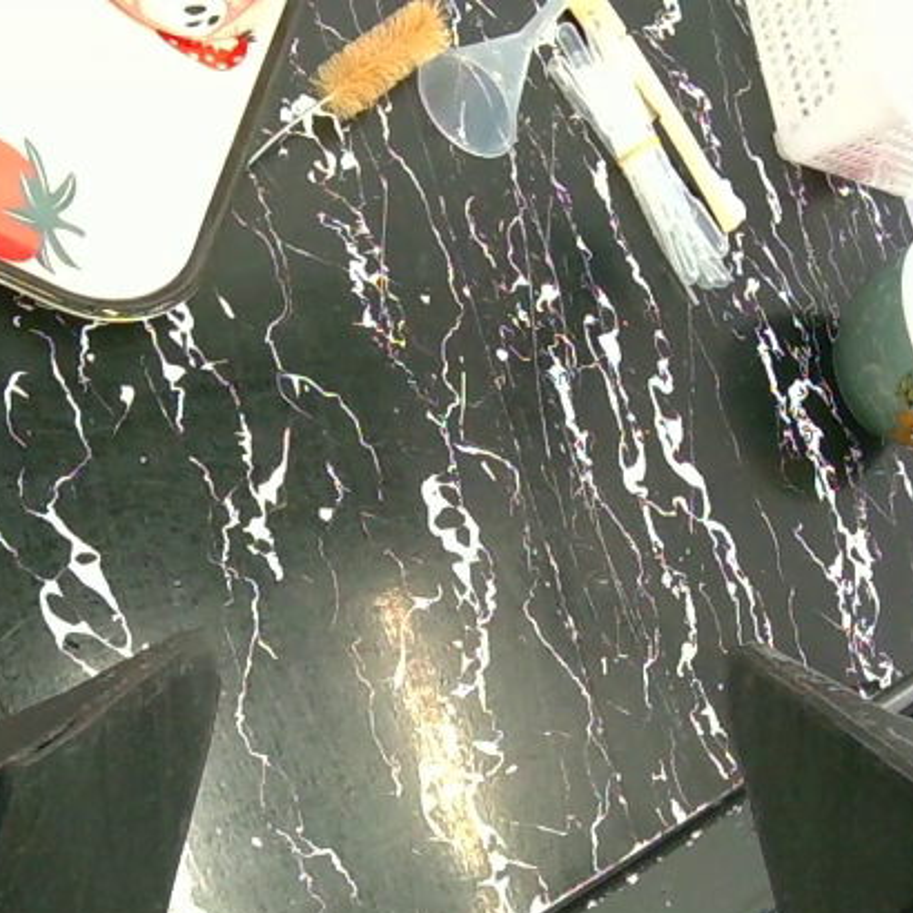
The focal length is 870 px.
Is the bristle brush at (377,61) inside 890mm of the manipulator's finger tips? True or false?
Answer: True
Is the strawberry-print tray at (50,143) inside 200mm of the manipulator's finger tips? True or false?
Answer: False
